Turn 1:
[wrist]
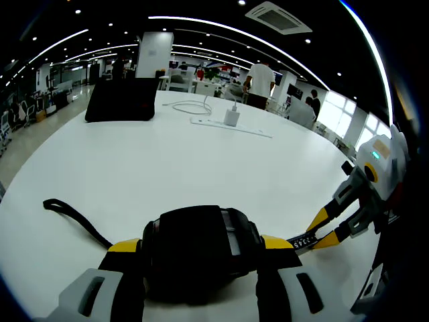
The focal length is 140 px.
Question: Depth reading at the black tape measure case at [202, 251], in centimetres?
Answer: 5.6 cm

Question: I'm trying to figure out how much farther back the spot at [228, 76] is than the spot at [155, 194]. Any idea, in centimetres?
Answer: 507.1 cm

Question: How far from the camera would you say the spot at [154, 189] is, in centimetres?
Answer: 18.6 cm

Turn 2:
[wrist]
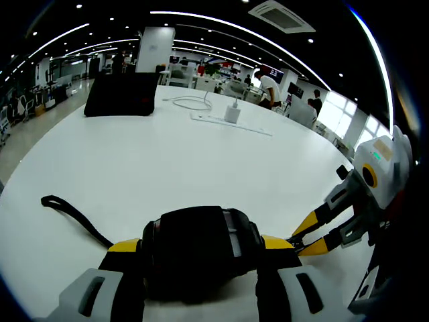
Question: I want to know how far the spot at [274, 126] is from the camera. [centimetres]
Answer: 60.2 cm

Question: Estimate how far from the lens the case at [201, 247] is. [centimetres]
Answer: 5.9 cm

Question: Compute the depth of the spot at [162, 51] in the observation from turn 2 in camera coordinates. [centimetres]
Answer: 386.3 cm

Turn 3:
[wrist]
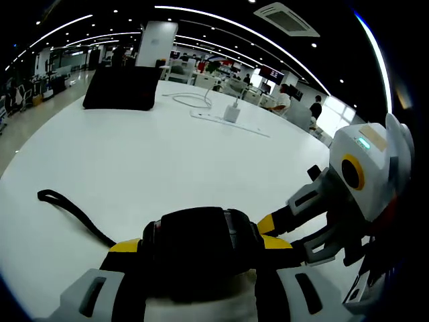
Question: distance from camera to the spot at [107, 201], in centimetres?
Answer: 14.0 cm

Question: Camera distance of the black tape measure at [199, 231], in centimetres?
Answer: 6.9 cm

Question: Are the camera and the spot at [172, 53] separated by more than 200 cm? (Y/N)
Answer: Y

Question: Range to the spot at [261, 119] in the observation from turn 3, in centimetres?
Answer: 66.4 cm

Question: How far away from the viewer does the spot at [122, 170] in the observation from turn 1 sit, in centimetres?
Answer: 20.0 cm

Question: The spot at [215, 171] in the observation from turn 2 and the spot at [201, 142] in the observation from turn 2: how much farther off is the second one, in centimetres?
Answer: 6.3 cm

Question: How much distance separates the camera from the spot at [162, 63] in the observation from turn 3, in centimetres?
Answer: 402.2 cm

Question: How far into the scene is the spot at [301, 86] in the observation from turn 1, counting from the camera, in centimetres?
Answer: 477.7 cm

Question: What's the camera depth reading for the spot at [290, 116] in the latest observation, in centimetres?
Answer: 123.6 cm

